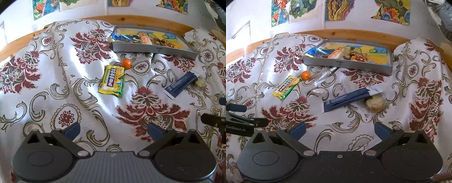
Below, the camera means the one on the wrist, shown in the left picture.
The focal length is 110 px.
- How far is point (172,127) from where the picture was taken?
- 17.3 cm
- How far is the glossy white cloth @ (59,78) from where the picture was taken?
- 25.4 cm
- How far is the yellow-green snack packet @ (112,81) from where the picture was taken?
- 27.0 cm
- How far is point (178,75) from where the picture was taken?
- 29.5 cm
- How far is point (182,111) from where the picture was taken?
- 19.3 cm
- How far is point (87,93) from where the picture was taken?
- 20.9 cm
